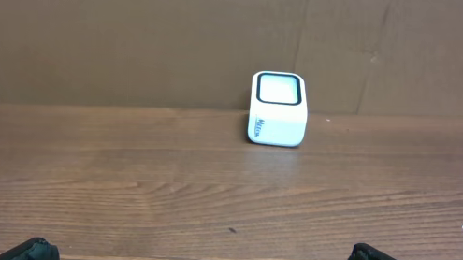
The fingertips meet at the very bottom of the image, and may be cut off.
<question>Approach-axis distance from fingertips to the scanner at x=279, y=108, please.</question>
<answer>389 millimetres</answer>
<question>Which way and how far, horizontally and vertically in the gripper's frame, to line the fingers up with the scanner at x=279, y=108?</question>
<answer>124 millimetres right / 81 millimetres down</answer>
